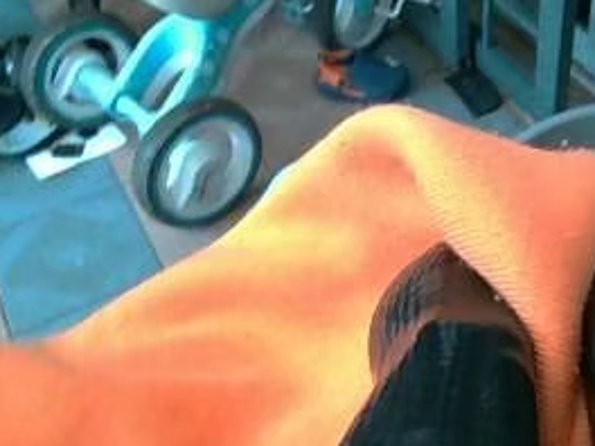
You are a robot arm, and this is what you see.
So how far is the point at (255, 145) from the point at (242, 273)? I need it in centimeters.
Approx. 104.9 centimeters
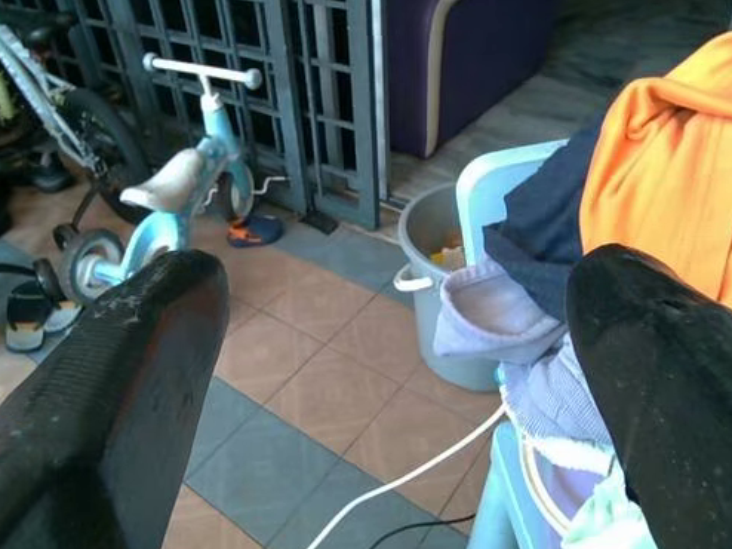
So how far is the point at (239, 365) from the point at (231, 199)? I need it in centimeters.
Approx. 46.8 centimeters
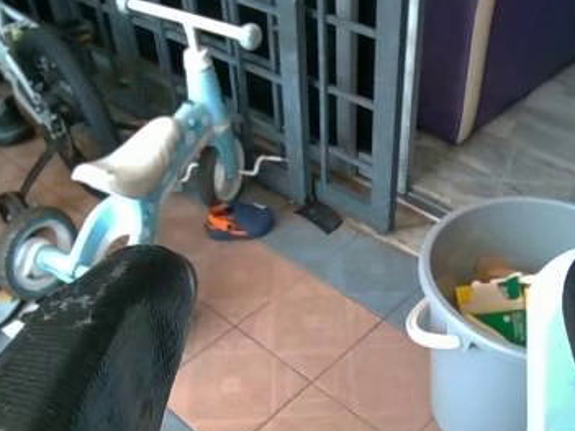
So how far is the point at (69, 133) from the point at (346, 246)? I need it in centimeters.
Approx. 60.2 centimeters
